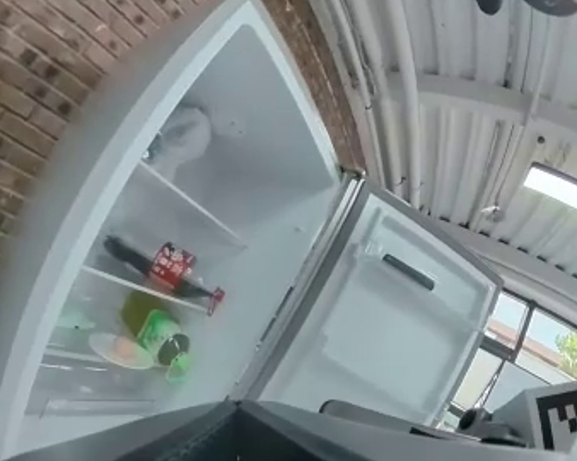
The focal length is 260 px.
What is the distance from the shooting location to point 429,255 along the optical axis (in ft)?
1.942

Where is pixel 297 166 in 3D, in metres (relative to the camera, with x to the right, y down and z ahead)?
(0.024, -0.154, 0.626)

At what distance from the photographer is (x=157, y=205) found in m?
0.701

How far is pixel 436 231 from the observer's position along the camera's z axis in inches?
24.21

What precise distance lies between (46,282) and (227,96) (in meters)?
0.449

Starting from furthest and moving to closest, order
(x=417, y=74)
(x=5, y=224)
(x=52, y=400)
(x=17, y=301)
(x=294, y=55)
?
(x=417, y=74) > (x=294, y=55) > (x=5, y=224) > (x=52, y=400) > (x=17, y=301)

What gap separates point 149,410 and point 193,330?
0.791 ft

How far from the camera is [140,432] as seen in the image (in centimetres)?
5.9

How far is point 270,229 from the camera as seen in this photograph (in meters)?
0.657

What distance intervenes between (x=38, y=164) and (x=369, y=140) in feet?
6.630

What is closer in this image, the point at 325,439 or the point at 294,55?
the point at 325,439

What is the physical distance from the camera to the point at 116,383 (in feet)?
1.307

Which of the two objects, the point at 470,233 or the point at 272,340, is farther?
the point at 470,233

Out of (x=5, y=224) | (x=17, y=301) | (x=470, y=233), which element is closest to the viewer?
(x=17, y=301)

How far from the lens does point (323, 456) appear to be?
0.056 m

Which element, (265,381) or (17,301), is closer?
(17,301)

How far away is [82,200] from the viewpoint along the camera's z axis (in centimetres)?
20.8

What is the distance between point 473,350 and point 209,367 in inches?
26.45

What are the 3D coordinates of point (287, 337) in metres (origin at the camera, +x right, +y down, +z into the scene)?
(0.003, 0.225, 0.517)

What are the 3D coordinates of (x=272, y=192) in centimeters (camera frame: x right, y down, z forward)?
(-4.2, -10.5, 70.5)

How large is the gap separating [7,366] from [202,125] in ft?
1.802

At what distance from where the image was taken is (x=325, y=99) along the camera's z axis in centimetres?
151.2

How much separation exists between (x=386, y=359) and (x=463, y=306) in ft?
0.784
